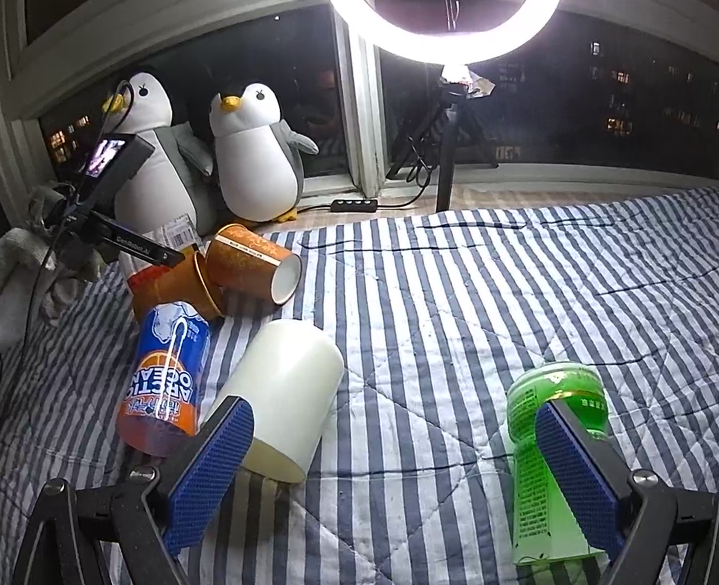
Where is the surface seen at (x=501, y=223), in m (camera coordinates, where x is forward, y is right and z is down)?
(0.411, 0.172, -0.085)

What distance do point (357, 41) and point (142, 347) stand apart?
429 mm

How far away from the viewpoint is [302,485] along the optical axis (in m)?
0.21

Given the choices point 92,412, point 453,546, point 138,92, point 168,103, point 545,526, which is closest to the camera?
point 545,526

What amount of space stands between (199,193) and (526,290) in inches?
17.57

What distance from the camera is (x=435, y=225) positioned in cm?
42.2

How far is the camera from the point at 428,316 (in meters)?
0.32

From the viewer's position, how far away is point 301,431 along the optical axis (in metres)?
0.20

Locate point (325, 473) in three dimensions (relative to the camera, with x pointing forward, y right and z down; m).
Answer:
(0.218, -0.025, 0.120)

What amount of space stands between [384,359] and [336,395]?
49 millimetres

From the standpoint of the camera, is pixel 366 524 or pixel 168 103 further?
pixel 168 103

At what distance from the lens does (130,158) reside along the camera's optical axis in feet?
0.89

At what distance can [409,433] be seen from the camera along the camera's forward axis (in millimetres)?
234

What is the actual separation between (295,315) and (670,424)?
343 millimetres

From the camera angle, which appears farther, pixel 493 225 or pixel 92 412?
pixel 493 225

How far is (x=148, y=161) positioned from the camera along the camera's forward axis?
1.352 ft

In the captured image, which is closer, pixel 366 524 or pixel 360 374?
pixel 366 524

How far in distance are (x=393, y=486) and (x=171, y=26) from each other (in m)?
0.60

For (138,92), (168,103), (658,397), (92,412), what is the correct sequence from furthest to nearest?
(168,103) > (138,92) > (92,412) > (658,397)

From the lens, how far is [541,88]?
45.8cm

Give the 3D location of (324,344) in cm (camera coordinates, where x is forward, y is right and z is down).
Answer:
(23.7, -2.3, 3.4)

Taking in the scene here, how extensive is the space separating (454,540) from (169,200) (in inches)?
19.82

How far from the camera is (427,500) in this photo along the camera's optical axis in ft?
0.64
